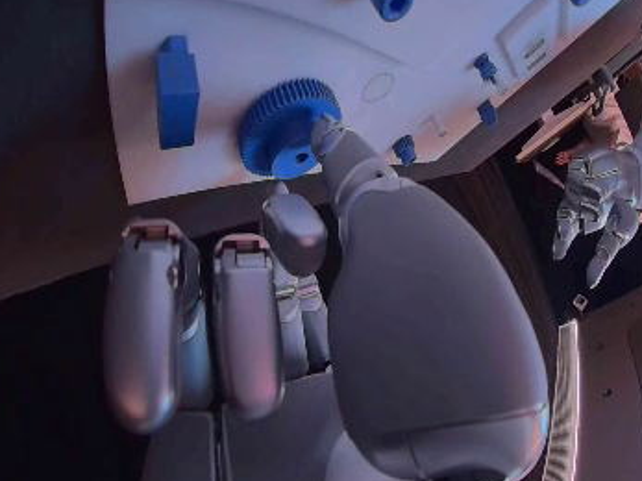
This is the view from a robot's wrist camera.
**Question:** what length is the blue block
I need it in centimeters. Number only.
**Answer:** 3.2

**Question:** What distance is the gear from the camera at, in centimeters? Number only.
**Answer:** 12.1

